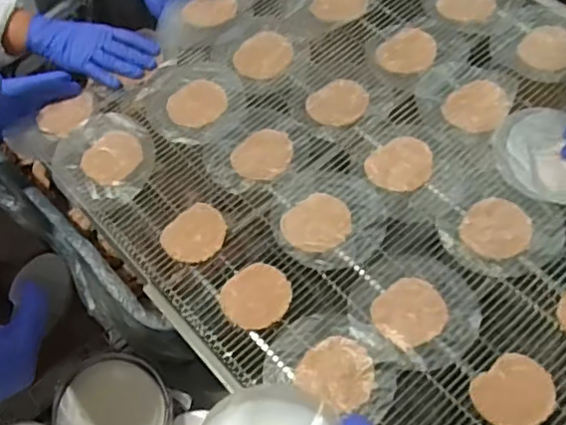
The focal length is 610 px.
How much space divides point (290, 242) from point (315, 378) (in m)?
0.145

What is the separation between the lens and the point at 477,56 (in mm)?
781

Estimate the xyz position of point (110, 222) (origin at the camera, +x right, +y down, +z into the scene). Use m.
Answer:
(-0.194, 0.011, 0.664)

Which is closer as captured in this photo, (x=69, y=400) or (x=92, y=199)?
(x=92, y=199)

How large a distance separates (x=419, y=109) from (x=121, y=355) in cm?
48.8

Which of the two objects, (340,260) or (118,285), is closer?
(340,260)

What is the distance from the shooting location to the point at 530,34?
800mm

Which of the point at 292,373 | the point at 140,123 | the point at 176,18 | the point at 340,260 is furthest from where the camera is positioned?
the point at 176,18

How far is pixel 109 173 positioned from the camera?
686mm

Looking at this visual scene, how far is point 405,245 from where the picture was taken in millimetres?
662

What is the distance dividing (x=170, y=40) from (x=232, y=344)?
42.8cm

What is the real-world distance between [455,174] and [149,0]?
0.492 meters

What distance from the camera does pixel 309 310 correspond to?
625mm

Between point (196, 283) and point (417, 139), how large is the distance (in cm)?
29.8

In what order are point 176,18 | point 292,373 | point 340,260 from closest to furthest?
point 292,373 → point 340,260 → point 176,18

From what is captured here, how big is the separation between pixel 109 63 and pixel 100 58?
0.044ft

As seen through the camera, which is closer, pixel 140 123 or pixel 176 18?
pixel 140 123

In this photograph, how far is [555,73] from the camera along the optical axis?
772mm

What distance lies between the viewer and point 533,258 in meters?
0.657

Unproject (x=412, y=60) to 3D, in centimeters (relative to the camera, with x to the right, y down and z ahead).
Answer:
(15.3, -18.5, 78.1)

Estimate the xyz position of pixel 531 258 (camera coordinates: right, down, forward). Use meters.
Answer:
(0.247, 0.047, 0.657)

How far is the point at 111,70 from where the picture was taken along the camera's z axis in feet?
2.485

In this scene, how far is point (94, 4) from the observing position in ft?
3.182
